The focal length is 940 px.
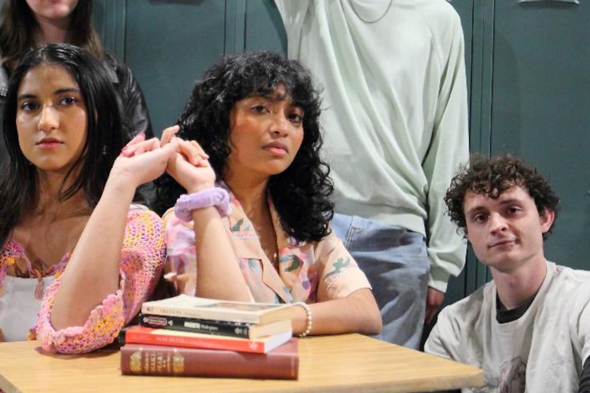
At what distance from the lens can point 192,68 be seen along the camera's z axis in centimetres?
313

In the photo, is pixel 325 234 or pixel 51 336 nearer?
pixel 51 336

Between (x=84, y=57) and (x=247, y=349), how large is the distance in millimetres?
877

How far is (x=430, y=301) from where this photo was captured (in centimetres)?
299

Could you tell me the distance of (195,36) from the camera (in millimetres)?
3125

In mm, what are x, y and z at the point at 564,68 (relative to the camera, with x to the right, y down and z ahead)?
(891, -423, 3128)

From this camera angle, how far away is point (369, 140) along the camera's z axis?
293cm

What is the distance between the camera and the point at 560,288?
2.37 m

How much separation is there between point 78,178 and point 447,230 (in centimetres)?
134

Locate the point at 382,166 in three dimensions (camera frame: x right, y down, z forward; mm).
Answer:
(269, -93, 2914)

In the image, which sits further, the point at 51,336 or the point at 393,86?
the point at 393,86

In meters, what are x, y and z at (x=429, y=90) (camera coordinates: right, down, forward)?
(0.43, -0.34, 3.01)

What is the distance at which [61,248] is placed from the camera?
2.01m

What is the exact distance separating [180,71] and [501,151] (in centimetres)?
110

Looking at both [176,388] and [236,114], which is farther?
[236,114]

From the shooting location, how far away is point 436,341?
8.26 ft

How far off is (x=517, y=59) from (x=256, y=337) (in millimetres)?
1895

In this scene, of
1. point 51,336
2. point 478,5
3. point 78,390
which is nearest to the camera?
point 78,390

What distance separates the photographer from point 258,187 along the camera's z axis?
7.16ft

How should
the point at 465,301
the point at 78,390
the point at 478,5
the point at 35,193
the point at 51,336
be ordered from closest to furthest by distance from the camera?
the point at 78,390
the point at 51,336
the point at 35,193
the point at 465,301
the point at 478,5

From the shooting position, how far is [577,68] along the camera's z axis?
3.12 meters

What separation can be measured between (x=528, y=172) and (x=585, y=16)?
36.1 inches

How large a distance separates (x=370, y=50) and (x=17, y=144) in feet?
4.27
